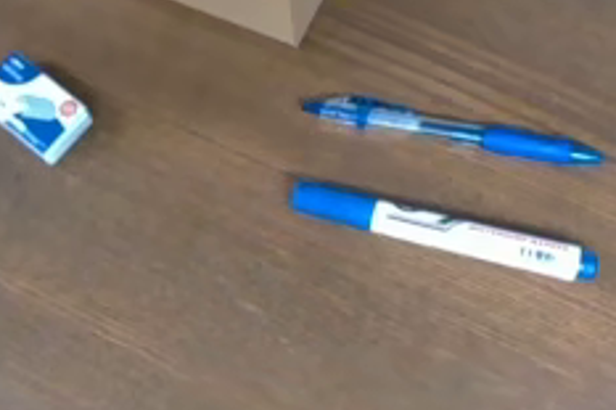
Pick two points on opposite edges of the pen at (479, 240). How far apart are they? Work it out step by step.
True span ≈ 14.0 cm
Edge pixels: (291, 195), (597, 269)
Apparent span = √((597 − 291)² + (269 − 195)²) = 315 px
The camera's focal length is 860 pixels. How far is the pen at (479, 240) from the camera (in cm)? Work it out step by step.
Depth = focal length × true span / apparent span = 860 × 14.0 / 315 = 38.2 cm
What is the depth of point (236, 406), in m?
0.367
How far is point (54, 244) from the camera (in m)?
0.397
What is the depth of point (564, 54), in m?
0.434
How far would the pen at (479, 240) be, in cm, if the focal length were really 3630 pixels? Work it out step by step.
Depth = focal length × true span / apparent span = 3630 × 14.0 / 315 = 161.3 cm
